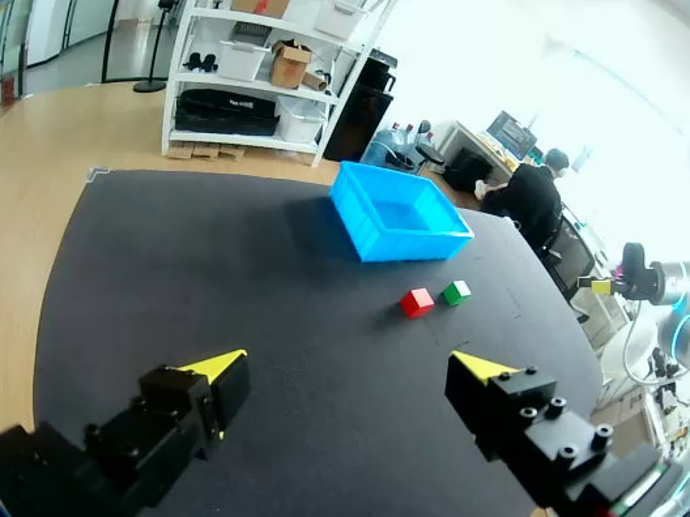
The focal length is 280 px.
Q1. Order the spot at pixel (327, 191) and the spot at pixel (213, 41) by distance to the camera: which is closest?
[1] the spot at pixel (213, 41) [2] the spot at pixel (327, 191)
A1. [2] the spot at pixel (327, 191)

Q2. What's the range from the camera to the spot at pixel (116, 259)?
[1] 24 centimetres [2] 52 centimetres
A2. [1] 24 centimetres

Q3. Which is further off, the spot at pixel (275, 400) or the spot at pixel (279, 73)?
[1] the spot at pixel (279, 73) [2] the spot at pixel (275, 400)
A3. [1] the spot at pixel (279, 73)

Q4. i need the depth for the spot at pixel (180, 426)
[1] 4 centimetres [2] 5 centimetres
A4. [2] 5 centimetres

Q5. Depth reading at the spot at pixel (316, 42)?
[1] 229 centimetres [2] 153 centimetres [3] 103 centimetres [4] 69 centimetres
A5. [2] 153 centimetres

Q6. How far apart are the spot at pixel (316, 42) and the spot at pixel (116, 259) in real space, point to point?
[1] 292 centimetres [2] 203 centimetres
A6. [2] 203 centimetres

